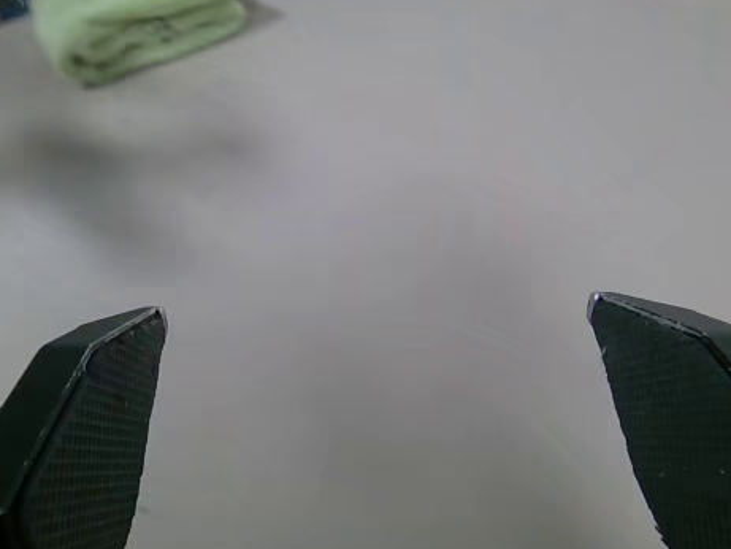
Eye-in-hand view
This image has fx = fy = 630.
Input: Can you tell if the spot at pixel [59, 511] is closer to the camera than the spot at pixel [620, 359]? Write 1 for yes and 0 for no.
Output: 1
Input: distance from camera to the spot at pixel [687, 418]?
Output: About 7.9cm.
Input: Is the gap between the camera and the spot at pixel [687, 326] smaller than 16cm? Write 1 for yes and 0 for no.
Output: 1
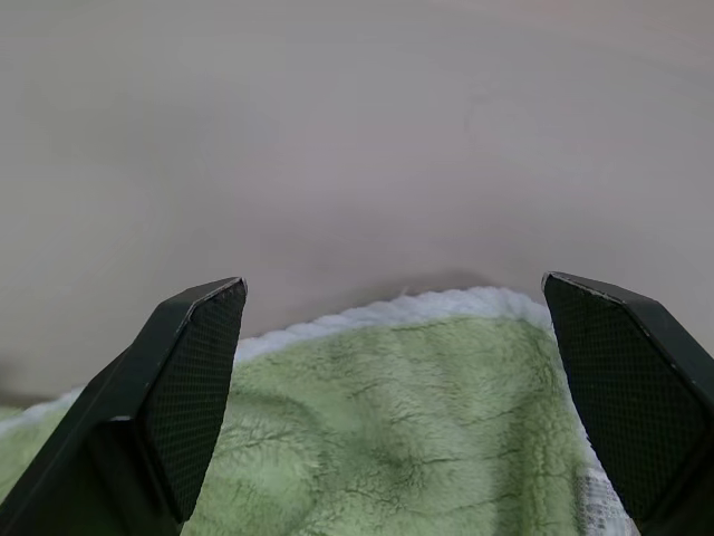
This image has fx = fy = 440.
Input: distance from camera to the spot at pixel [326, 372]?
Output: About 13.8cm.
Input: Is the gap between the camera and the spot at pixel [164, 472] smaller than 3.1cm? Write 1 for yes and 0 for no.
Output: 0
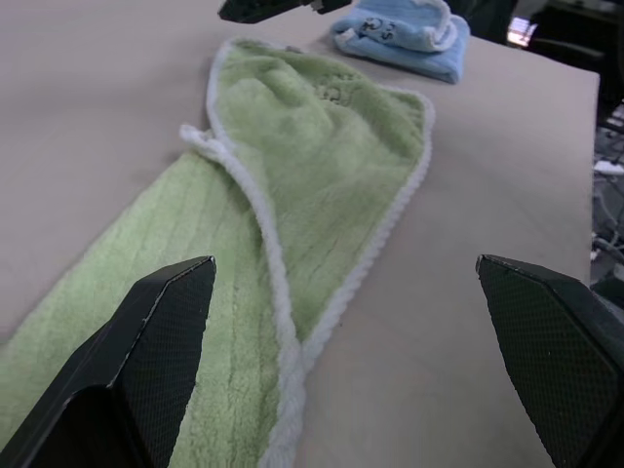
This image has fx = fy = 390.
Input: distance from camera to the spot at pixel [381, 123]?
Output: About 30.7cm.
Input: Is the gap between the camera and the spot at pixel [264, 66] smaller than 16cm? Write 1 for yes and 0 for no.
Output: 0
